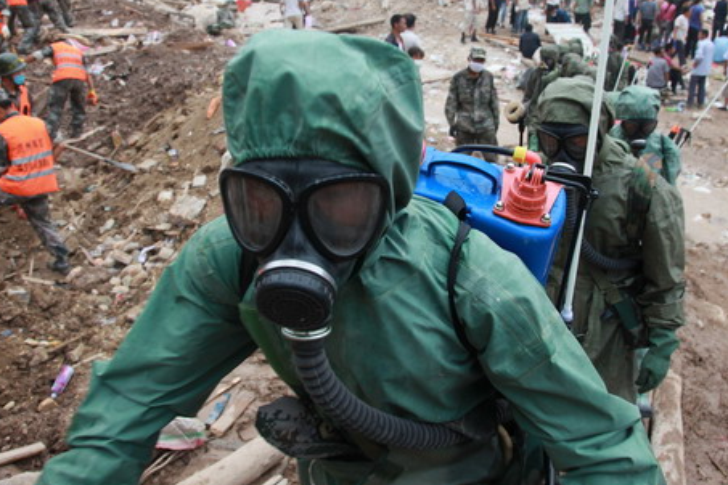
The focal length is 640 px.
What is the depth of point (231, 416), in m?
3.621
